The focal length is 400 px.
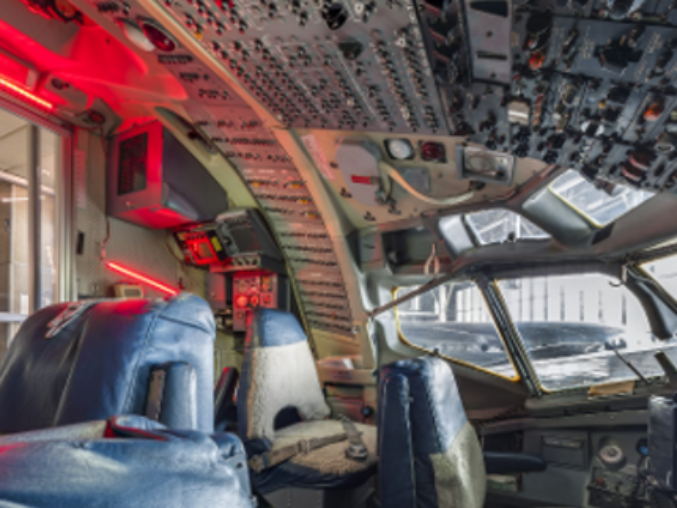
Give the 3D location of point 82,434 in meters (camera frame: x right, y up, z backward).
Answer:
(-0.41, -0.30, -0.67)

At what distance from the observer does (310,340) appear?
3858 mm

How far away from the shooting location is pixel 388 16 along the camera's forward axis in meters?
1.17

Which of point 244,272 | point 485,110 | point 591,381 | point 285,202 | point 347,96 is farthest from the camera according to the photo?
point 244,272

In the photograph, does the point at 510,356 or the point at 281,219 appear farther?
the point at 281,219

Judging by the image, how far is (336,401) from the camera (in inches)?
138

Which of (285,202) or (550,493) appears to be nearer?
(550,493)

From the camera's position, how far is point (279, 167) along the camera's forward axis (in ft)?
9.87

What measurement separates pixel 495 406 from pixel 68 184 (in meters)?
3.76

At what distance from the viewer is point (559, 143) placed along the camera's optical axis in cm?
130

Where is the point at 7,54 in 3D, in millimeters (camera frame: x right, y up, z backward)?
(-2079, 1222, -3045)

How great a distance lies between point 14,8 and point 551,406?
13.2 ft

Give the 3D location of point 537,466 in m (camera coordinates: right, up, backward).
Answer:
(1.10, -1.18, -1.97)

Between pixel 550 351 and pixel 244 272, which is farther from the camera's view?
pixel 244 272

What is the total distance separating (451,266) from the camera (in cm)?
297

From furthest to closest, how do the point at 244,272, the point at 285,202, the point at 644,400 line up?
the point at 244,272
the point at 285,202
the point at 644,400

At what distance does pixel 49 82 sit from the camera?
3255 mm

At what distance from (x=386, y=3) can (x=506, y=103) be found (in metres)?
0.43

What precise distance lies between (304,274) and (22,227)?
2.15 metres

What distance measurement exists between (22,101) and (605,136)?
12.0 feet

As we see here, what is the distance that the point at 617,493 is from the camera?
6.55ft

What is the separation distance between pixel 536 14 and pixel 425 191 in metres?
1.50

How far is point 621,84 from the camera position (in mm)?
1065
